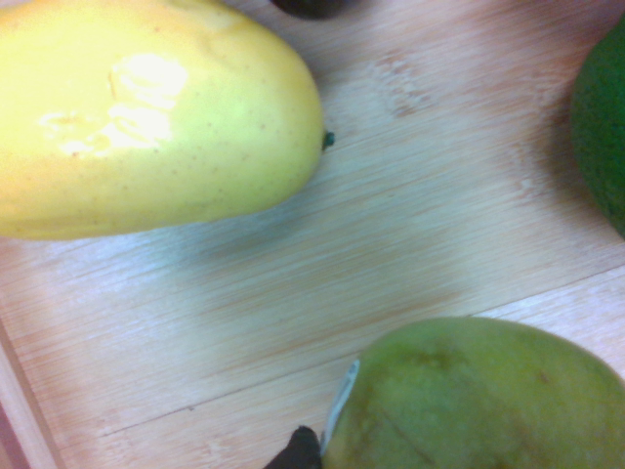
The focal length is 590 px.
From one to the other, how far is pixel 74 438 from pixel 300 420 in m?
0.070

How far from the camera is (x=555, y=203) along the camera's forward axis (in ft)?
0.612

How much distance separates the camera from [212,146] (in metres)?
0.129

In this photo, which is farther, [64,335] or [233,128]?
[64,335]

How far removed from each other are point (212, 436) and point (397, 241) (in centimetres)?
8.4

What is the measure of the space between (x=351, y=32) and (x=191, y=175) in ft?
0.249

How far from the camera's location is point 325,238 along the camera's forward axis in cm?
18.3

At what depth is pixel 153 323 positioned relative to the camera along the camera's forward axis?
18.2 cm

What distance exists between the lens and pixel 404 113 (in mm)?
181

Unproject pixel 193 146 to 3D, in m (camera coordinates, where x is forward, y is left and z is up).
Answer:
(0.128, 0.026, 0.018)

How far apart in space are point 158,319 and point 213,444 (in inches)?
1.70

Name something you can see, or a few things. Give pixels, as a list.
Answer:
- apple (479, 401)

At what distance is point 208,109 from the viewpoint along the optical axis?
0.418ft

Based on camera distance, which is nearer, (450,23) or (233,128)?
(233,128)

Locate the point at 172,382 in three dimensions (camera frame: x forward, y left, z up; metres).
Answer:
(0.184, 0.044, -0.047)

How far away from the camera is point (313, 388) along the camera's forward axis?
18.8 centimetres

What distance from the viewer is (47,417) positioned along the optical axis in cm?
18.4
